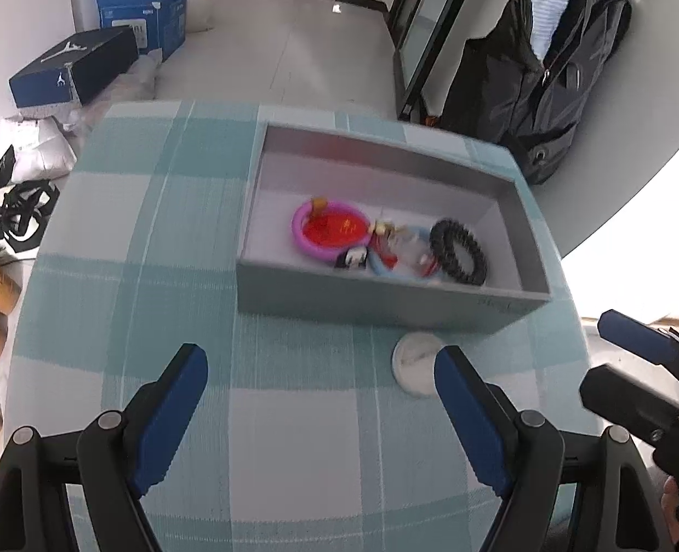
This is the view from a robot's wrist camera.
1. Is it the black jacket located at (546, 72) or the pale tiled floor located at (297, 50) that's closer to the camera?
the black jacket
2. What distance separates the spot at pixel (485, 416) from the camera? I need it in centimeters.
7.6 centimeters
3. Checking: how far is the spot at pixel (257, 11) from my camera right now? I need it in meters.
1.352 meters
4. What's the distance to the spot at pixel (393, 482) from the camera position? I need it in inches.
6.5 inches
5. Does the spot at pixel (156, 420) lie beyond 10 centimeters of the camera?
no
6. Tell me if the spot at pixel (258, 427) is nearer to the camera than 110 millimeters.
no
